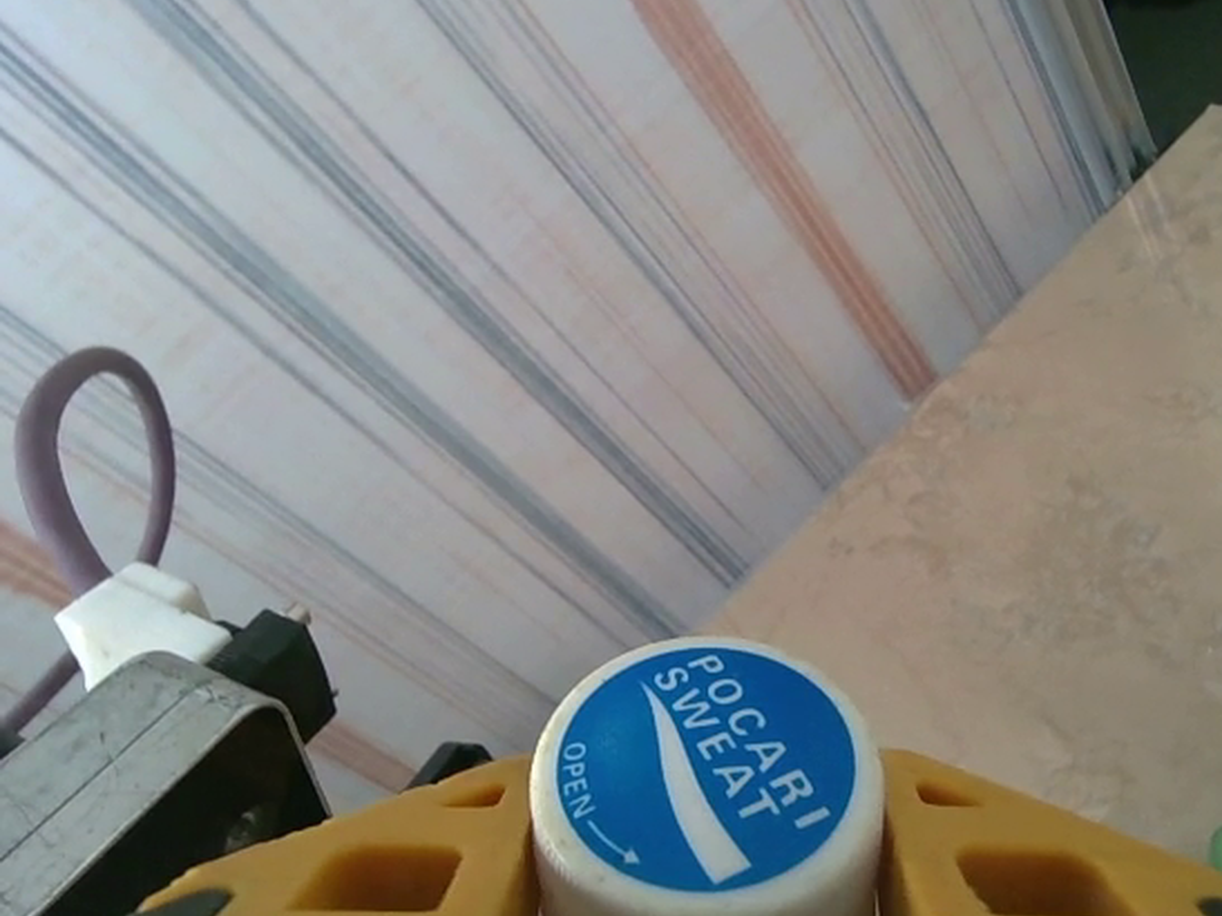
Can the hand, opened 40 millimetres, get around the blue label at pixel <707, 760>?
Yes.
